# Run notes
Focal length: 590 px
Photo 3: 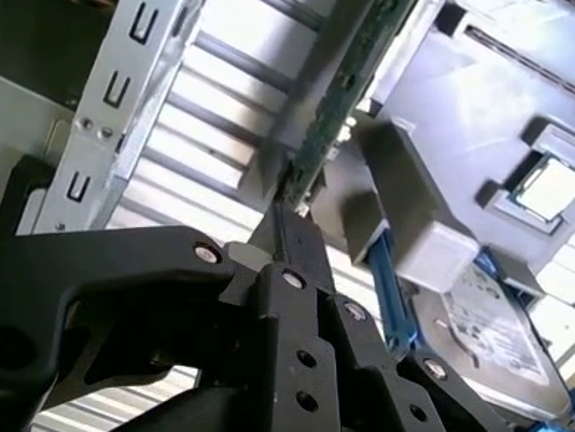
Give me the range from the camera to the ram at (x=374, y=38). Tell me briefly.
Its depth is about 28.7 centimeters.
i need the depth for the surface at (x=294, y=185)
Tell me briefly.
The camera is 31.7 centimeters from the surface at (x=294, y=185).
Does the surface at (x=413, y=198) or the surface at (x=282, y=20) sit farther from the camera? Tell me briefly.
Farther: the surface at (x=282, y=20)
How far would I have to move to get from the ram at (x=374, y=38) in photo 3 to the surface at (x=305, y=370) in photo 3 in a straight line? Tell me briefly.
It's about 23.0 centimeters.
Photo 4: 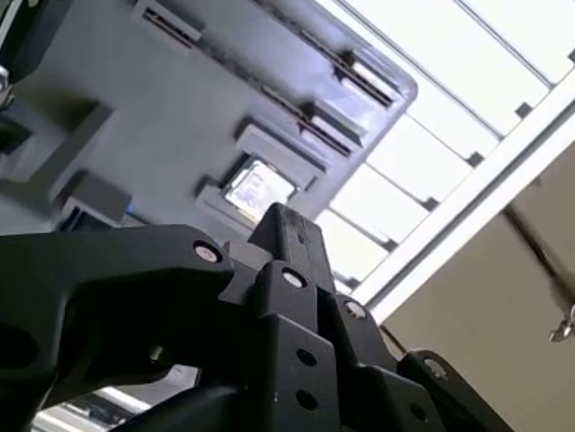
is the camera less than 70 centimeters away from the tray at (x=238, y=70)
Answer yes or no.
Yes.
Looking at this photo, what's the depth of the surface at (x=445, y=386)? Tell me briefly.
I'd estimate 10.7 centimeters.
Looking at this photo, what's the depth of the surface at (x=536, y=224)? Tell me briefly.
That's 134.8 centimeters.
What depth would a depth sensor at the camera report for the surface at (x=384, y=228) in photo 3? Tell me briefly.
Looks like 35.4 centimeters.
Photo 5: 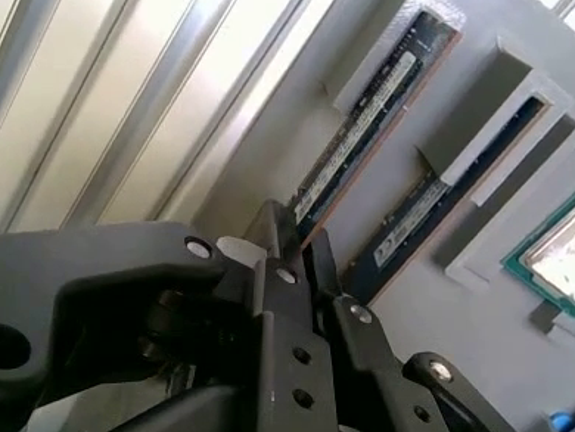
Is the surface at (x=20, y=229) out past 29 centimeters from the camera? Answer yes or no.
No.
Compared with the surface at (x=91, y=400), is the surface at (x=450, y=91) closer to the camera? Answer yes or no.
Yes.
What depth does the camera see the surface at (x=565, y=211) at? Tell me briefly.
About 17.8 centimeters.
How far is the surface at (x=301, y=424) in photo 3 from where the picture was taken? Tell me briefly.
The surface at (x=301, y=424) in photo 3 sits about 7.4 centimeters away.
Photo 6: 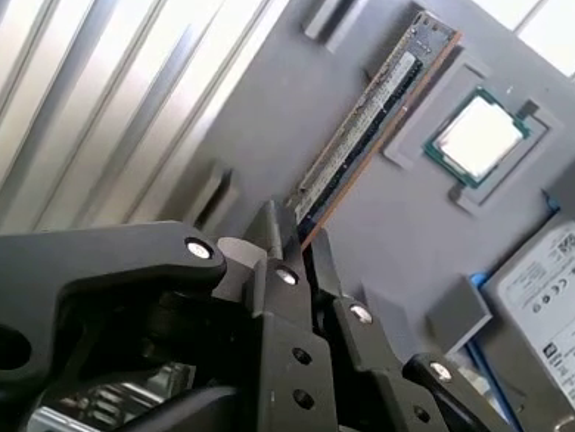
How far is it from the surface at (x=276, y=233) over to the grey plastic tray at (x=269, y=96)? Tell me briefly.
Roughly 15.1 centimeters in a straight line.
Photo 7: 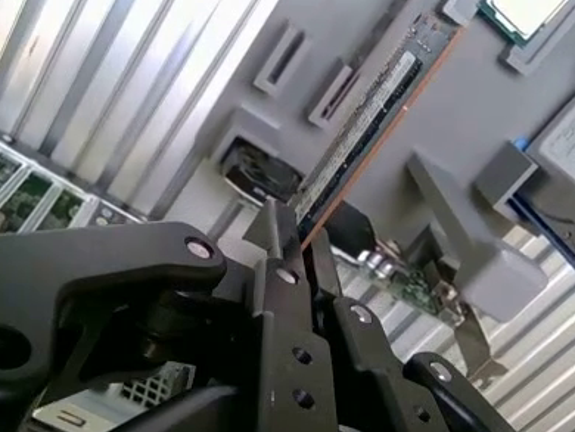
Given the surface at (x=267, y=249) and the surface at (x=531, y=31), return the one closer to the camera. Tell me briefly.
The surface at (x=267, y=249) is the nearer one.
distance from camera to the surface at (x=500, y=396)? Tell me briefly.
Its depth is about 46.4 centimeters.
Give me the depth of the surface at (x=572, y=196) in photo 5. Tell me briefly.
The depth is 17.7 centimeters.
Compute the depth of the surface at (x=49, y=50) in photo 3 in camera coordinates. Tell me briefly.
Roughly 23.1 centimeters.
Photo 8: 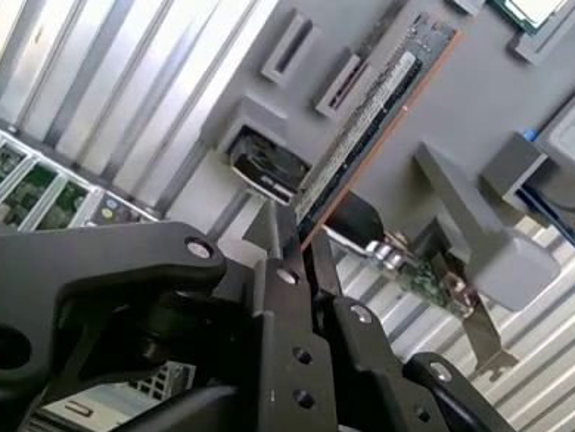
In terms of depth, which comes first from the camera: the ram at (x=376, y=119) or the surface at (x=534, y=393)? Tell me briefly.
The ram at (x=376, y=119), by the look of it.
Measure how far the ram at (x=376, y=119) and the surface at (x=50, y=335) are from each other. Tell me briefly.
Looks like 9.0 centimeters.
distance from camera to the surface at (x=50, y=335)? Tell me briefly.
The surface at (x=50, y=335) sits about 6.9 centimeters away.
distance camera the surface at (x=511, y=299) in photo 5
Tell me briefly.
It's about 20.4 centimeters away.
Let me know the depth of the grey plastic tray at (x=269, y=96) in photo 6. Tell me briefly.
Approximately 27.9 centimeters.
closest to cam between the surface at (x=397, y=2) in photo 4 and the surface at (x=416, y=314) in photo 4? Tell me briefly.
The surface at (x=397, y=2) in photo 4.
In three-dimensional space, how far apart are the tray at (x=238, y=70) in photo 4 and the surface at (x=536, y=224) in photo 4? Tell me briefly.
Close to 117.5 centimeters.
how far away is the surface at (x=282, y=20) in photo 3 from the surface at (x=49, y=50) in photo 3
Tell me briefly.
The distance is about 14.9 centimeters.
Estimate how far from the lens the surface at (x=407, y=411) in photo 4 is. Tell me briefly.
That's 8.8 centimeters.
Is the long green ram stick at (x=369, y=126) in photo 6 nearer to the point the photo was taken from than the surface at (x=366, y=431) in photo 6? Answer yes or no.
No.
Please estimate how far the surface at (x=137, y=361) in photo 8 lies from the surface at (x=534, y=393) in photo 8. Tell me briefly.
About 44.4 centimeters, straight-line.
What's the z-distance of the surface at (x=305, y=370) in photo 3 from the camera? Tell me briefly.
The surface at (x=305, y=370) in photo 3 sits about 8.7 centimeters away.
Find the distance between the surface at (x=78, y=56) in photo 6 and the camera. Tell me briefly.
It's about 27.3 centimeters away.
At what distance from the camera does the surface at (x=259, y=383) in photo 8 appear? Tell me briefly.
Approximately 8.0 centimeters.
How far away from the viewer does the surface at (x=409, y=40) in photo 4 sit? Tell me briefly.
Roughly 34.3 centimeters.
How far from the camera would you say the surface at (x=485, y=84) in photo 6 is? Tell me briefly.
Close to 27.8 centimeters.
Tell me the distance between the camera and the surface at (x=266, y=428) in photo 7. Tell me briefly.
7.1 centimeters or so.
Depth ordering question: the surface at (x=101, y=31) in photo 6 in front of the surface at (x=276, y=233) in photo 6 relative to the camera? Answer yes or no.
No.
